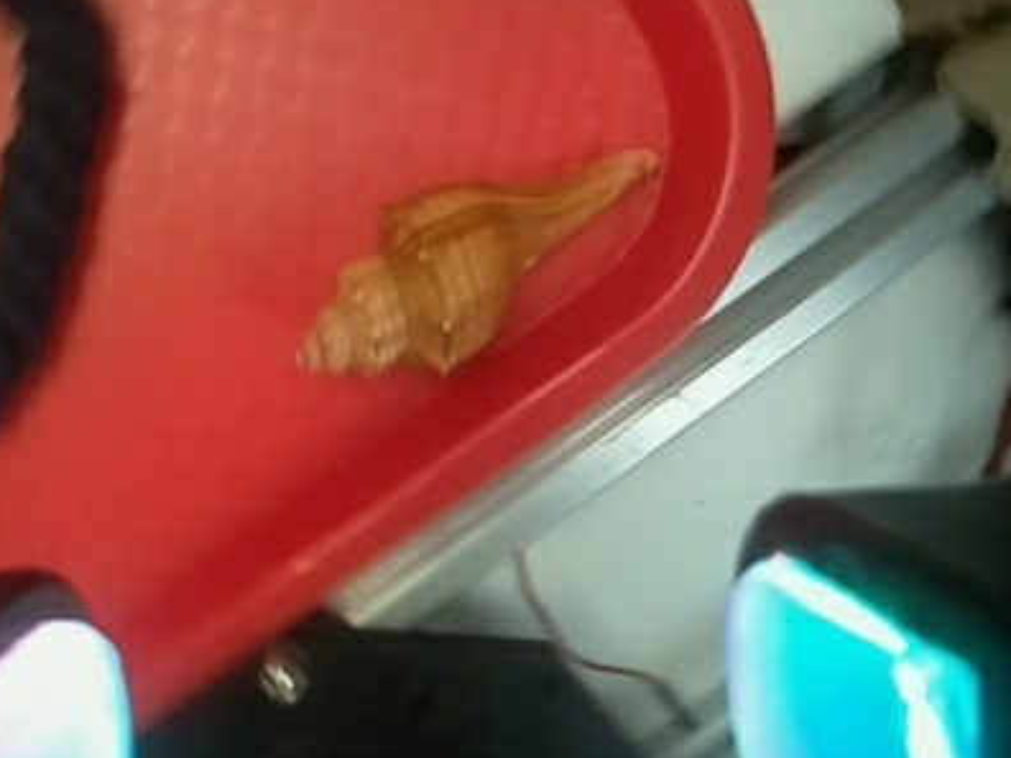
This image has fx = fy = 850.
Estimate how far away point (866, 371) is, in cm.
22.2
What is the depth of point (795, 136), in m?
0.198
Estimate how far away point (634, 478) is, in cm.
21.4
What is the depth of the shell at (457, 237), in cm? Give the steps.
Physical span ≈ 2.7 cm
Endpoints: (416, 197), (514, 294)
Span in pixels = √((514 − 416)² + (294 − 197)²) = 138 px
Depth = focal length × physical span ÷ span in pixels = 850 × 2.7 ÷ 138 = 16.6 cm
